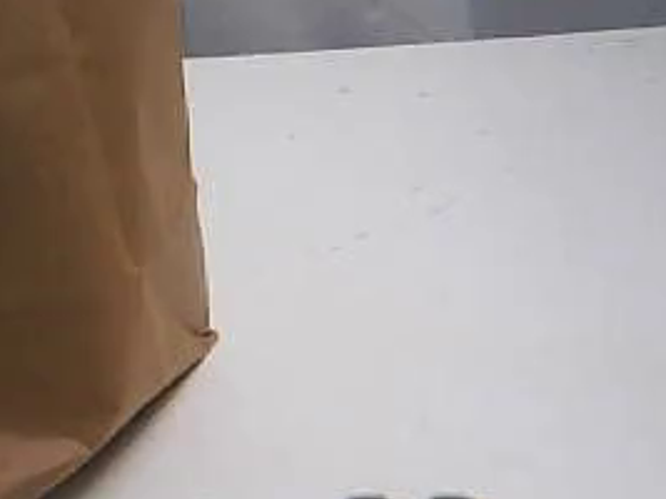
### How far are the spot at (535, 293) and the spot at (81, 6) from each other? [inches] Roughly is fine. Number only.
8

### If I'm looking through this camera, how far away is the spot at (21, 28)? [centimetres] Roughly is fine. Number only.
32

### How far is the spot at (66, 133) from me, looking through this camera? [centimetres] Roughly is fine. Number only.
34

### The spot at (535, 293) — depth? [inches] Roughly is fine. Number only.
19

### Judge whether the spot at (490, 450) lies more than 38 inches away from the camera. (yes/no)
no

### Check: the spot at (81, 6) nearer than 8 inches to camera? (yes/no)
no

